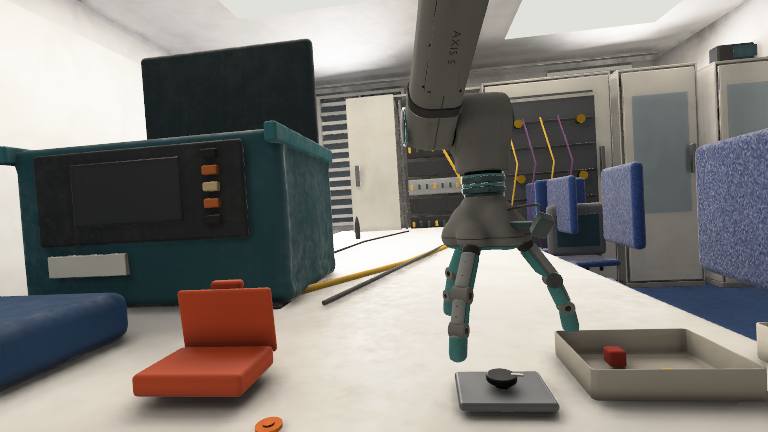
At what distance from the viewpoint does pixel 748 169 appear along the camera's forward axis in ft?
3.496

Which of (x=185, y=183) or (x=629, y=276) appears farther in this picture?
(x=629, y=276)

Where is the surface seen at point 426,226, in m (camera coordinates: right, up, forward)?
(0.507, -0.125, 4.390)

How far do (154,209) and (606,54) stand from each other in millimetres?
6049

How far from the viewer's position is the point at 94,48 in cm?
324.5

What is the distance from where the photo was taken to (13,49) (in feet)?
8.528

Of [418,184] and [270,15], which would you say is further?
[418,184]

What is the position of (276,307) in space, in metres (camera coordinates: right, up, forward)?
(-0.322, -0.274, 1.102)

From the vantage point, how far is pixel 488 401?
494 millimetres

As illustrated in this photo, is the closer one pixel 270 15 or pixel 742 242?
pixel 742 242

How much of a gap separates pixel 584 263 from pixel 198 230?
281.9cm

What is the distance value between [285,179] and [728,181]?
4.579 feet

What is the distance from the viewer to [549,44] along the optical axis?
4743 millimetres

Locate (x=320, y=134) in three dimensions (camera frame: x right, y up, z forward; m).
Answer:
(-1.051, 1.349, 6.088)

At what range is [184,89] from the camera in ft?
5.669

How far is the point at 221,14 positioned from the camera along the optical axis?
3.564 metres

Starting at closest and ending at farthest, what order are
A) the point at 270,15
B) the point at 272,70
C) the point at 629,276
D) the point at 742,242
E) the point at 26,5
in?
1. the point at 742,242
2. the point at 272,70
3. the point at 26,5
4. the point at 270,15
5. the point at 629,276

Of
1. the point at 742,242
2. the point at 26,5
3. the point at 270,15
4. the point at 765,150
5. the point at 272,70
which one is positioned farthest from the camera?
the point at 270,15

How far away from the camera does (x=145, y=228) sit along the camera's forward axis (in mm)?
1150

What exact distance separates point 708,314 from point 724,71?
2.459 m

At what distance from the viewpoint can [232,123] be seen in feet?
5.591

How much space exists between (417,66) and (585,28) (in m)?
5.006

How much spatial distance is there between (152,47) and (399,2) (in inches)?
108.61
